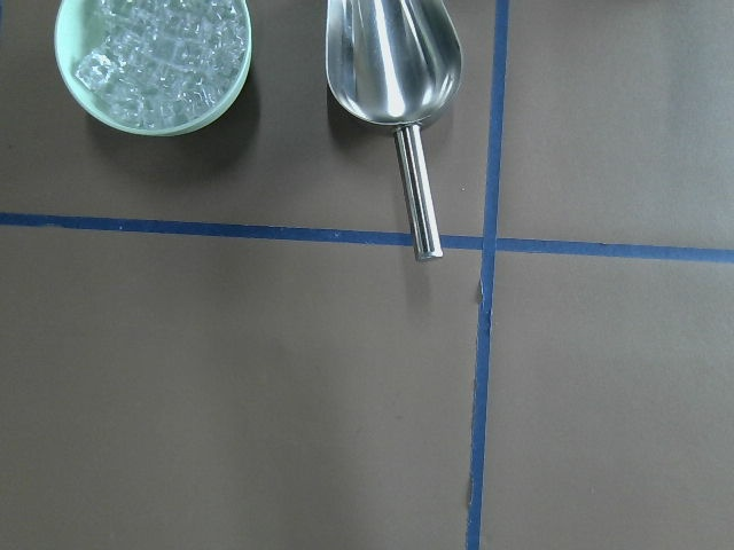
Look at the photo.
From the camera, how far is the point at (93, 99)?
It's about 37.4 cm away.

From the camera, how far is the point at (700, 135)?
It's about 40.9 cm away.

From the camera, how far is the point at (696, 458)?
It's about 40.6 cm away.

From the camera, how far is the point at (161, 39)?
It's about 38.0 cm away.

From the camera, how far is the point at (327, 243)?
It's about 41.2 cm away.

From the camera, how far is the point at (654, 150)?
It's about 41.0 cm away.

